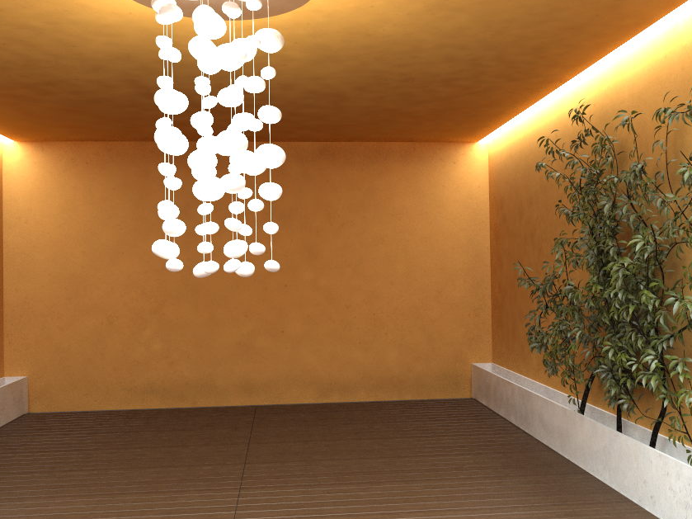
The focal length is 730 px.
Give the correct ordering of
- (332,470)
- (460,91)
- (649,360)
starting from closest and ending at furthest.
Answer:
(649,360) → (332,470) → (460,91)

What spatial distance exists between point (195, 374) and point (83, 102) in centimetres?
331

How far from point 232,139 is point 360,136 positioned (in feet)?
16.3

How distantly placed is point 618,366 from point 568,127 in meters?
2.44

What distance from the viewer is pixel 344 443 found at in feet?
20.7

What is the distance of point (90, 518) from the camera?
4.49m

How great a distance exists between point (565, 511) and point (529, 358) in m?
2.91

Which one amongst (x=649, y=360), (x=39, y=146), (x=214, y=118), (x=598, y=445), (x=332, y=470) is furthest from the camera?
(x=39, y=146)

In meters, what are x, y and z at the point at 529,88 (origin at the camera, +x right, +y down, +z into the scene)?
(1.53, -1.43, 6.10)

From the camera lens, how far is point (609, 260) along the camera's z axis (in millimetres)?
4855

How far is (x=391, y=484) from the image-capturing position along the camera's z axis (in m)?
5.07

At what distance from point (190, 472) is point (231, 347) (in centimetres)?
289

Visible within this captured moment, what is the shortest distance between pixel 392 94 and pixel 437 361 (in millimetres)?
3522

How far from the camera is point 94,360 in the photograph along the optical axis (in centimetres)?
819

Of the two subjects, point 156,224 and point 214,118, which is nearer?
point 214,118

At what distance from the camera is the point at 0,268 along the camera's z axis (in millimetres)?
8034

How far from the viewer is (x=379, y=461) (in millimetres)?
5695

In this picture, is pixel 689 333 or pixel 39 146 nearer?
pixel 689 333

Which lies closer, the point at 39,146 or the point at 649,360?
the point at 649,360

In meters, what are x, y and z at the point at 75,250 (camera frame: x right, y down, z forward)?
(-3.01, -0.10, 8.19)

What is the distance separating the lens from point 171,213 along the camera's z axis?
367cm

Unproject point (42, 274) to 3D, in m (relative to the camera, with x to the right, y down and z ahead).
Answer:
(-3.36, 0.16, 8.15)

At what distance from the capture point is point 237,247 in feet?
11.9
